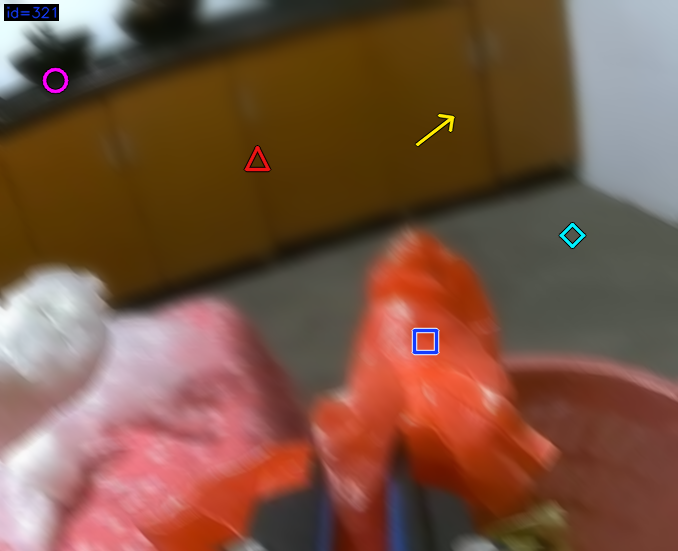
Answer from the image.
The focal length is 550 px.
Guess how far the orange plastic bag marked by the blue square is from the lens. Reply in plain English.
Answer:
The orange plastic bag marked by the blue square appears at a camera distance of 14 centimetres.
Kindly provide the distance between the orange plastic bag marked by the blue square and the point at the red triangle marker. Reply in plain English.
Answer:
Measured in 3D, the distance from the orange plastic bag marked by the blue square to the point at the red triangle marker is 152 centimetres.
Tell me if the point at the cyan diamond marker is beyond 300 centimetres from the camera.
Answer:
No
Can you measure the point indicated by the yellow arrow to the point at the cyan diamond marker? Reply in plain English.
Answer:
The direct distance between the point indicated by the yellow arrow and the point at the cyan diamond marker works out to 53 centimetres.
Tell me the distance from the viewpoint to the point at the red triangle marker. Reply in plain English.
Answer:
The photo places the point at the red triangle marker at a depth of 159 centimetres.
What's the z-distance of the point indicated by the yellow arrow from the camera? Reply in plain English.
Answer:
From where the picture was taken, the point indicated by the yellow arrow is about 167 centimetres away.
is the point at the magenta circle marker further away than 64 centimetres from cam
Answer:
Yes
